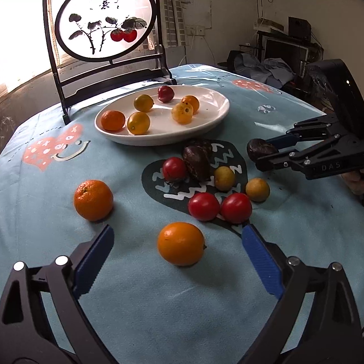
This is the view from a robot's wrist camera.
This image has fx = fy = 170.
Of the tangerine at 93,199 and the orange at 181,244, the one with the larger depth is the tangerine.
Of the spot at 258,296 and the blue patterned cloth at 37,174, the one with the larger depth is the blue patterned cloth at 37,174.
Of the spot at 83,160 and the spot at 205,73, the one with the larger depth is the spot at 205,73.
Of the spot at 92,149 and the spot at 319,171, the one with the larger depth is the spot at 92,149.
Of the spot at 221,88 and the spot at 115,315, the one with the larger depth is the spot at 221,88.
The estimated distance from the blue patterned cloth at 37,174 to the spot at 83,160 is 9.3 cm.
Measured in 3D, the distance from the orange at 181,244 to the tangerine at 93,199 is 9.8 cm.
